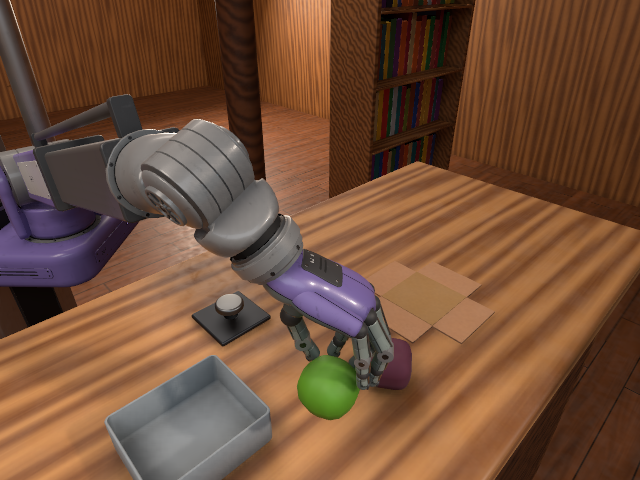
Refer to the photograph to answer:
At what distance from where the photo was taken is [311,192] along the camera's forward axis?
320.7 centimetres

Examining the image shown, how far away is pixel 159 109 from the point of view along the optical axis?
5269 mm

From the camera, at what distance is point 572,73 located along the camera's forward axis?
9.788ft

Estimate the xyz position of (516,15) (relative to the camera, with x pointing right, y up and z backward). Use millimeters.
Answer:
(1413, 1615, -3106)

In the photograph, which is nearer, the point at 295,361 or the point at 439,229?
the point at 295,361

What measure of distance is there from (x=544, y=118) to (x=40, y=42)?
17.277ft

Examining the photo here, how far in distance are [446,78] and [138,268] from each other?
2.37 meters

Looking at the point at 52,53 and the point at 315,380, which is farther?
the point at 52,53

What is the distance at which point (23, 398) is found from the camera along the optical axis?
55.0 cm

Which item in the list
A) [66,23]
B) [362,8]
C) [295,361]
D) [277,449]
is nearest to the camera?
[277,449]

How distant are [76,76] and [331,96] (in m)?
4.15

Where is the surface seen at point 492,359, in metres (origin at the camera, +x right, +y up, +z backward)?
(0.241, -0.167, -0.604)

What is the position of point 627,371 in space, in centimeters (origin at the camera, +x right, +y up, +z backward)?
(123.8, -53.0, -173.9)

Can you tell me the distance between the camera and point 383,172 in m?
2.94

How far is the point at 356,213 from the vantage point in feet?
3.22

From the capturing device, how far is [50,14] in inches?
190.38

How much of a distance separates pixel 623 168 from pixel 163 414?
3412 mm

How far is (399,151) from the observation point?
9.791 ft

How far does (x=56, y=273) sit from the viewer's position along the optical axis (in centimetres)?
90.2

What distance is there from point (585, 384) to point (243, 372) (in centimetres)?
162.8

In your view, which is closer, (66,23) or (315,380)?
(315,380)

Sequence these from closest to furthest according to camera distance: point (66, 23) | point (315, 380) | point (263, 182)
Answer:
point (263, 182) → point (315, 380) → point (66, 23)

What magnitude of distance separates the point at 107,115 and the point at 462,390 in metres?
0.53
